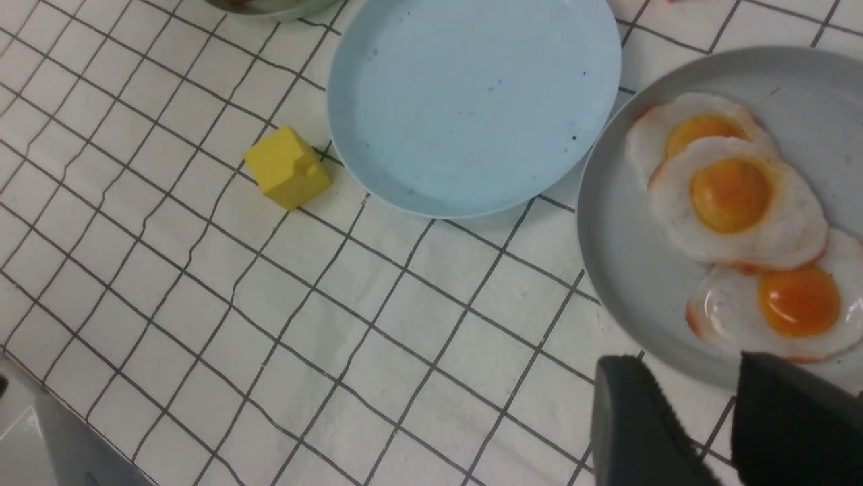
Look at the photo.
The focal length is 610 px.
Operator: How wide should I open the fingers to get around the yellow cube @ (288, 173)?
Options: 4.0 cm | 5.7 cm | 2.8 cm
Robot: 4.0 cm
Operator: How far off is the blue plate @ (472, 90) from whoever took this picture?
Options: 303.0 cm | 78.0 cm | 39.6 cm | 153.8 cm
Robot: 39.6 cm
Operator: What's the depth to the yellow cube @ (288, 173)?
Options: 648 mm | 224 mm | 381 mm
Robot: 381 mm
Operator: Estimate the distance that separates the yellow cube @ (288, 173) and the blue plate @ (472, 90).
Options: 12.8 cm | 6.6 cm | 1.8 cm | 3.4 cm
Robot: 12.8 cm
